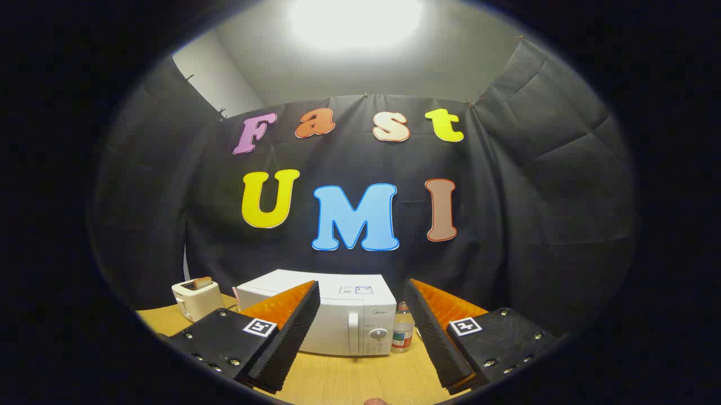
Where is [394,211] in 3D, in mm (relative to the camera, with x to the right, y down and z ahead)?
(116, 10, 738)

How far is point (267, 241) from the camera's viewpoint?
28.58 inches

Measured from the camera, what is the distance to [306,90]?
1.82 meters

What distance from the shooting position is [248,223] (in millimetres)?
742

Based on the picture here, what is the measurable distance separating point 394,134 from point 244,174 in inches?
31.83

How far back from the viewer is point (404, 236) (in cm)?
71.8

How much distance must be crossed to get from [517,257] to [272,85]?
3.15 metres

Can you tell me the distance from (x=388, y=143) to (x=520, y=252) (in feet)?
2.64

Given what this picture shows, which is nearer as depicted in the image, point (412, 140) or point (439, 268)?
point (439, 268)

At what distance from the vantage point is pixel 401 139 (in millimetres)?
823

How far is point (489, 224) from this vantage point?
66.3 cm

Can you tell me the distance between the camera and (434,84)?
1.55m

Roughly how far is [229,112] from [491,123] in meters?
2.50

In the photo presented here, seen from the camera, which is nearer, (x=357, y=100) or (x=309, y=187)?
(x=309, y=187)

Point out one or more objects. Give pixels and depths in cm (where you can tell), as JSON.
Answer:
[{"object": "vertical handle", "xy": [354, 333], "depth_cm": 33.0}, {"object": "cream toaster", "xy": [197, 298]}, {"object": "small clear bottle", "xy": [402, 333]}, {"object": "wooden table", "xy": [349, 377]}, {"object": "round knob", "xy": [379, 334], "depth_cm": 33.3}]

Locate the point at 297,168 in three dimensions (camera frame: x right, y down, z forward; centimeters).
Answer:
(-32.4, -22.4, 81.0)

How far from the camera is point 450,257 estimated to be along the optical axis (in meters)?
0.69

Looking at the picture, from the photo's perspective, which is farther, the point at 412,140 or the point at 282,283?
the point at 412,140
